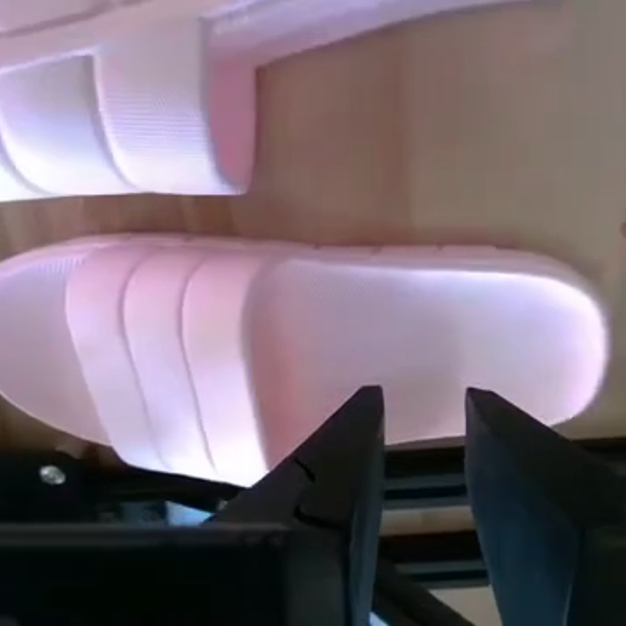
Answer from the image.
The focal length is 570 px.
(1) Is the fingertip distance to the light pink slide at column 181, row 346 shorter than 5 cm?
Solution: no
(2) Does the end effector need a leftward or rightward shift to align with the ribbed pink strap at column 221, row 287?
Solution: left
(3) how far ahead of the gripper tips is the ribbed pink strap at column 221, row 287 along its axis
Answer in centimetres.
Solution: 8.2
